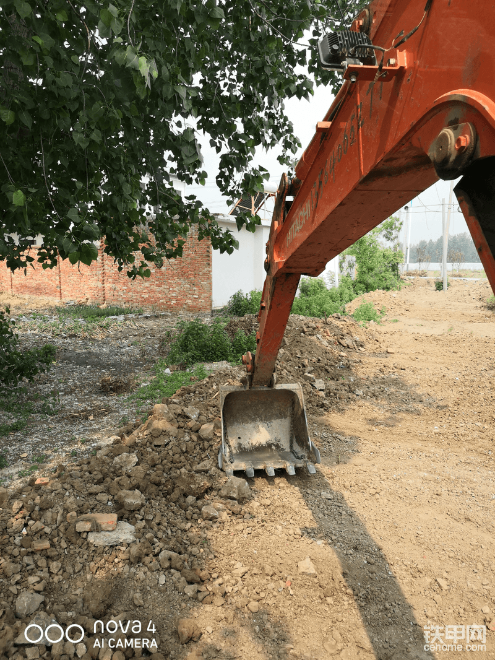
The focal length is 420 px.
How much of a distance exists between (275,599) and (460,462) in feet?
8.72

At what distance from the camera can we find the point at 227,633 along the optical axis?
2.28 meters

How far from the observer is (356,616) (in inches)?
94.3

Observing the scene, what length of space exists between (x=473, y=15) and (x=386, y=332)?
9.85 m

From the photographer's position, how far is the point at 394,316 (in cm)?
1302

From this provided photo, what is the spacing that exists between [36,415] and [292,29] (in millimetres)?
5100

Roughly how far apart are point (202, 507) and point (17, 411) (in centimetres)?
328

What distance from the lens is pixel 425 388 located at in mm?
6578

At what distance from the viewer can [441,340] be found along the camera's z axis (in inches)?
368

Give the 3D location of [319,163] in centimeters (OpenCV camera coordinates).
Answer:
(35, -80, 202)

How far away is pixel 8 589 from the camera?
2.36m

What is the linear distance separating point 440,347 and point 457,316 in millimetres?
4904

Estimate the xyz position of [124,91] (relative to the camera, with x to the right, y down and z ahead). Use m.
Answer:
(-0.67, -1.31, 2.31)

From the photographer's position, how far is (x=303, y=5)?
346 cm

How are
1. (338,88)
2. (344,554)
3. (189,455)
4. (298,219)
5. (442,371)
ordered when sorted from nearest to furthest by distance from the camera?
(298,219) < (344,554) < (189,455) < (338,88) < (442,371)

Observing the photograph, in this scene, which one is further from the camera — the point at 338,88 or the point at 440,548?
the point at 338,88

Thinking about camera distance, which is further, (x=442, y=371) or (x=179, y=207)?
(x=442, y=371)

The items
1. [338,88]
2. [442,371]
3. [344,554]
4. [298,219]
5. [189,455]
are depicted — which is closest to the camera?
[298,219]

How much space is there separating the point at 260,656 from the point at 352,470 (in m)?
2.04

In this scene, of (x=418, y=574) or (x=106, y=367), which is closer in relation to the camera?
(x=418, y=574)

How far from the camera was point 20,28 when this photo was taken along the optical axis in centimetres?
324

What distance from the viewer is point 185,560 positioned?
9.05 ft

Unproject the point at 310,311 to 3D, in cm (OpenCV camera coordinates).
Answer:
(187, -56, 1240)
